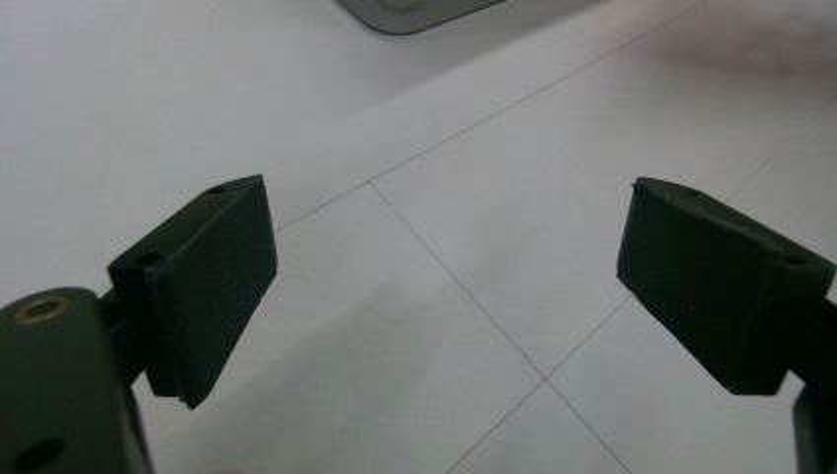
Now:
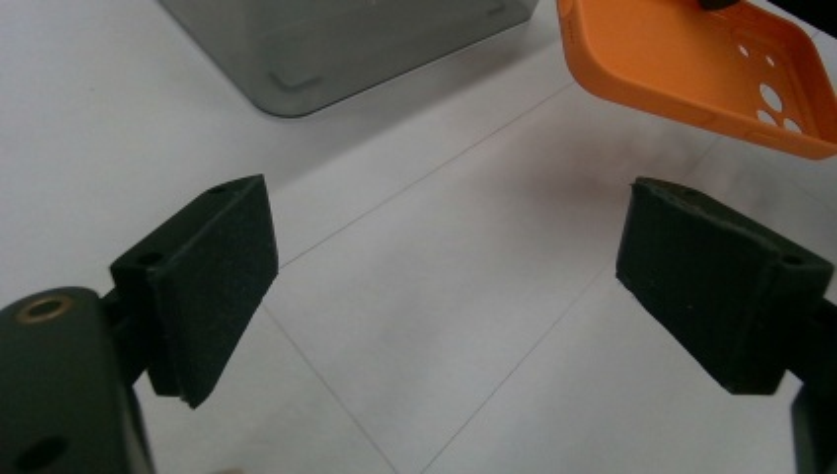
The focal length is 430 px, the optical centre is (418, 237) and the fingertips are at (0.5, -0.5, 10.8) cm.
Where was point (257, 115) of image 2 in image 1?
[363, 32]
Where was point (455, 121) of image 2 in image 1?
[566, 44]
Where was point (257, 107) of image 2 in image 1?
[365, 25]
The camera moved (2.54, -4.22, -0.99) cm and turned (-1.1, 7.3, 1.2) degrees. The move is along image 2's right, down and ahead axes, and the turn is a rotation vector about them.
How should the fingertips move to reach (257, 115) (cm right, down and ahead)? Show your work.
In image 1: (363, 32)
Lens distortion: small
With the camera's turn undone = (363, 32) rotated by (1.1, -7.3, -1.2) degrees = (301, 18)
Parallax in y = 18 − 115 = -97 px
Pixels from centre = 18 − 237 = -219 px
Depth = (focal length × move down − pixels from centre × move ahead) / parallax = (430 × (-4.22) − (-219) × (-0.99)) / (-97) = (-1814.6 − 216.81) / (-97) = -2031.41 / (-97) = 20.9 cm
Right of the camera = (x − centre x) × depth / focal length = (257 − 418) × 20.9 / 430 = -7.8 cm
Down from the camera = (y − centre y) × depth / focal length = (115 − 237) × 20.9 / 430 = -5.9 cm
Offset = (right, down, depth) − fingertips = (-7.8, -5.9, 20.9) − (0.5, -0.5, 10.8) = (-8.3, -5.4, 10.1) cm
Between the fingers? no
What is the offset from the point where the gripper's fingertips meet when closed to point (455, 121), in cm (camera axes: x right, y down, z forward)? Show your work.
In image 1: (566, 44)
Lens distortion: small
With the camera's turn undone = (566, 44) rotated by (1.1, -7.3, -1.2) degrees = (504, 38)
Parallax in y = 38 − 121 = -83 px
Pixels from centre = 38 − 237 = -199 px
Depth = (focal length × move down − pixels from centre × move ahead) / parallax = (430 × (-4.22) − (-199) × (-0.99)) / (-83) = (-1814.6 − 197.01) / (-83) = -2011.61 / (-83) = 24.2 cm
Right of the camera = (x − centre x) × depth / focal length = (455 − 418) × 24.2 / 430 = 2.1 cm
Down from the camera = (y − centre y) × depth / focal length = (121 − 237) × 24.2 / 430 = -6.5 cm
Offset = (right, down, depth) − fingertips = (2.1, -6.5, 24.2) − (0.5, -0.5, 10.8) = (1.6, -6.0, 13.4) cm
Between the fingers? no
